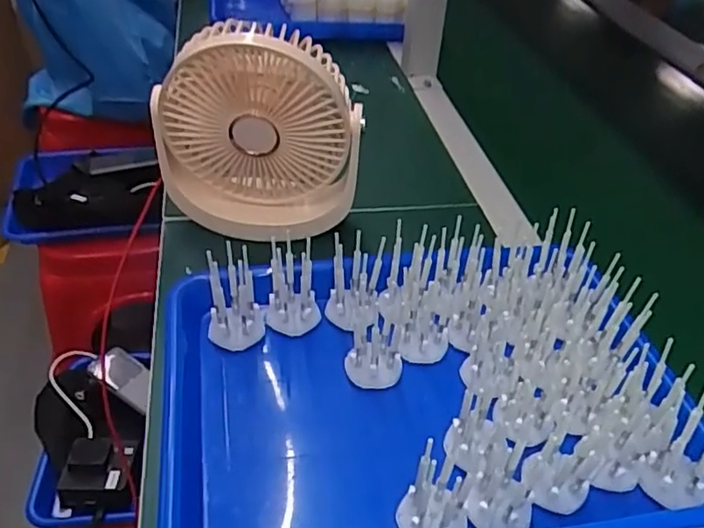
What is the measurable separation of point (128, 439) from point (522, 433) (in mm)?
512

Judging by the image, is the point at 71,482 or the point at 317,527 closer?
the point at 317,527

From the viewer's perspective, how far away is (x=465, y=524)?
335mm

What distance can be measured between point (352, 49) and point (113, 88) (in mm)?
499

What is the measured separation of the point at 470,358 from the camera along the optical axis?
425 mm

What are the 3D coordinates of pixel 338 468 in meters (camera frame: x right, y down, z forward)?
(-0.009, 0.126, 0.372)

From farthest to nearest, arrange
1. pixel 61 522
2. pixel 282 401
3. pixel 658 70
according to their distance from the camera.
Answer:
pixel 658 70, pixel 61 522, pixel 282 401

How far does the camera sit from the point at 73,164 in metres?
1.012

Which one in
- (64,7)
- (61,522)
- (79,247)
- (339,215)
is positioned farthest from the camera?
(64,7)

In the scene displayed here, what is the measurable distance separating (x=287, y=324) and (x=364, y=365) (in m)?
0.068

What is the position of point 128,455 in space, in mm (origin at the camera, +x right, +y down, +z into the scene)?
(-257, 222, 707)

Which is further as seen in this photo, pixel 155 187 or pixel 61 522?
pixel 155 187

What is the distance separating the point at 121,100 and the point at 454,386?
0.941 m

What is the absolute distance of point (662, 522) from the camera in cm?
32.4

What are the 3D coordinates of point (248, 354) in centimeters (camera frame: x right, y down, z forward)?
(-7.3, 6.4, 43.4)

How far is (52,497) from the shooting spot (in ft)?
2.156

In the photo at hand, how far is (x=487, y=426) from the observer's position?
1.260 ft

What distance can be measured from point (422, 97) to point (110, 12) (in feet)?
1.886

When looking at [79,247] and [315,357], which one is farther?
[79,247]

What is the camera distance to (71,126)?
120.6 centimetres

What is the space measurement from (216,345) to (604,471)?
0.268m

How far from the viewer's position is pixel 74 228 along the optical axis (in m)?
0.896

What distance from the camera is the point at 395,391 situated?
1.357ft
